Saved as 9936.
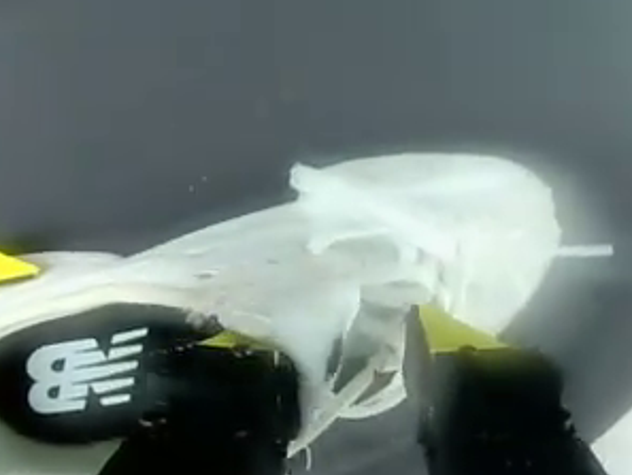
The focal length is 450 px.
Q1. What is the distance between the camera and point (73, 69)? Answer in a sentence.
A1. Its depth is about 19.0 centimeters.

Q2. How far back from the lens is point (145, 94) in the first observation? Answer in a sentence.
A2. It's 19.9 centimeters away.

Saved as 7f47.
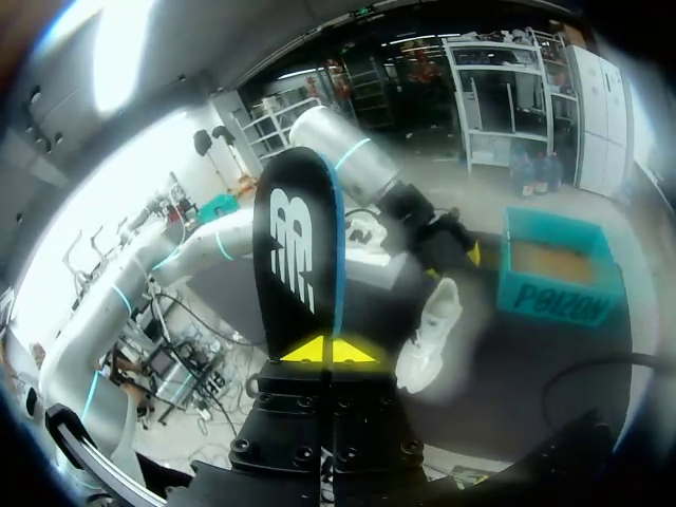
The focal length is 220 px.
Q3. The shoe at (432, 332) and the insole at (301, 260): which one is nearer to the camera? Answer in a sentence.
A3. The insole is the nearer one.

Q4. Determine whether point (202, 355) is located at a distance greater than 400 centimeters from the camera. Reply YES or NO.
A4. NO

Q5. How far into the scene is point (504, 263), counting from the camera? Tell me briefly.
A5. 46.4 centimeters.

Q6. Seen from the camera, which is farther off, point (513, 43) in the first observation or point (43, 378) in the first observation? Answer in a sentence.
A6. It's point (513, 43) in the first observation.

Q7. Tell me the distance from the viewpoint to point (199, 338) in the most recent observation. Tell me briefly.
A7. Depth: 180.9 centimeters.

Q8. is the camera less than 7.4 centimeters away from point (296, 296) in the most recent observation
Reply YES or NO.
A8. NO

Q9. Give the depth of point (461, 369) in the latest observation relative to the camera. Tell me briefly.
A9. 42.0 centimeters.

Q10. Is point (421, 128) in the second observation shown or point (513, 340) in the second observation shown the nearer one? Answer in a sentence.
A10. Point (513, 340) in the second observation shown is nearer.

